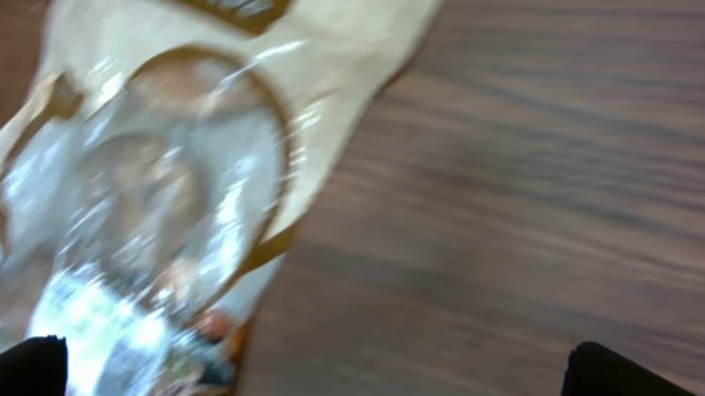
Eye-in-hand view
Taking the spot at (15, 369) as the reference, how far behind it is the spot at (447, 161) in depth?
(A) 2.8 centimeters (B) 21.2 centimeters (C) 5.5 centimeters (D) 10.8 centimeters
(D)
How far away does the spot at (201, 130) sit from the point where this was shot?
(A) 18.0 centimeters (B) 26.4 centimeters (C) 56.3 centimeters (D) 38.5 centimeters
(A)
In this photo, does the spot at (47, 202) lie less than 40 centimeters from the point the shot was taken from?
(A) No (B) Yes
(B)
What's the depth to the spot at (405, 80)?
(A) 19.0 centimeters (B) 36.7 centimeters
(A)
